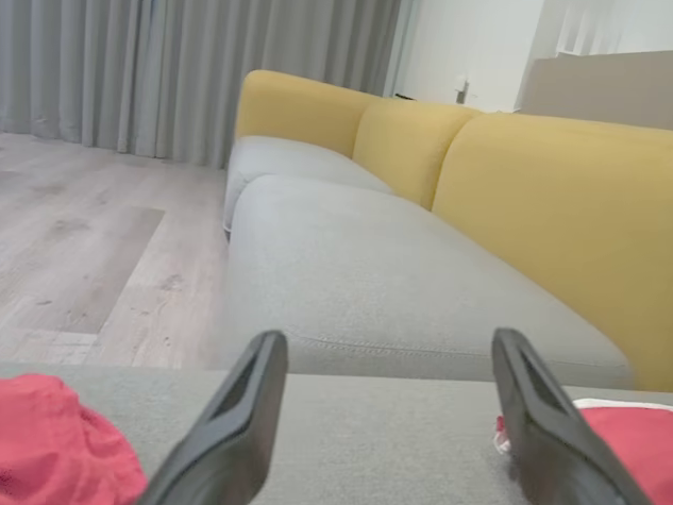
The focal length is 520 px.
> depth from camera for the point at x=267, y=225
It's roughly 101.4 cm from the lens.
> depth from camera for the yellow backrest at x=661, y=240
It's roughly 76.9 cm from the lens.
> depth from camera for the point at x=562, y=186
It's roughly 105.1 cm from the lens.
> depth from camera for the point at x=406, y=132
It's roughly 199.9 cm from the lens.
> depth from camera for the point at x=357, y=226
It's roughly 101.5 cm from the lens.
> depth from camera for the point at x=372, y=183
It's roughly 187.9 cm from the lens.
